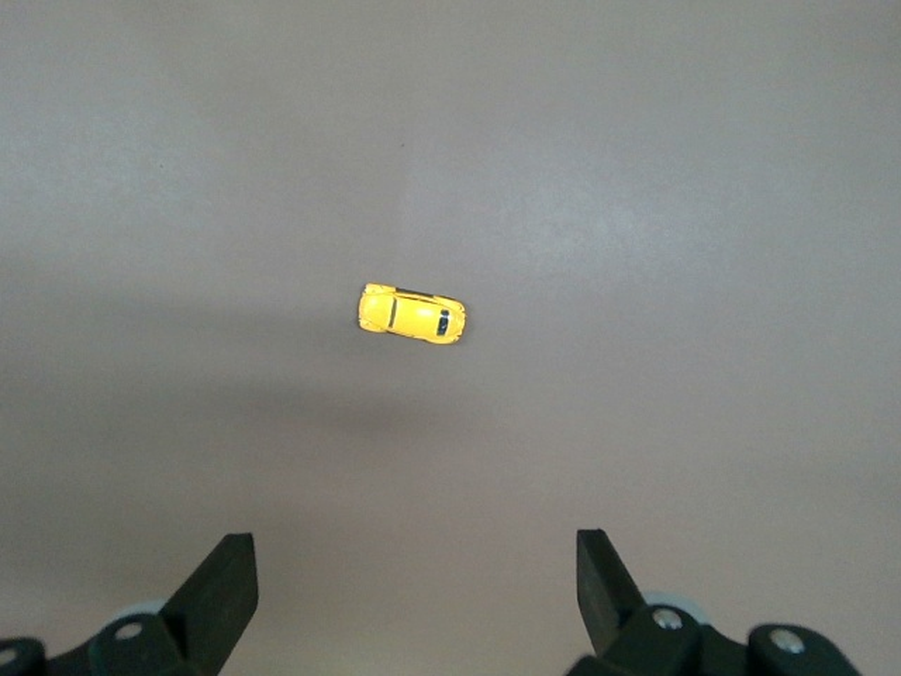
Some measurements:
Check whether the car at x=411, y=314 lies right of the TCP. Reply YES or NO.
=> NO
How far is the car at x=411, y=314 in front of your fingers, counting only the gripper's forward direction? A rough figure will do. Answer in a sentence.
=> The car at x=411, y=314 lies ahead of the gripper tips, along the gripper axis, by 36 centimeters.
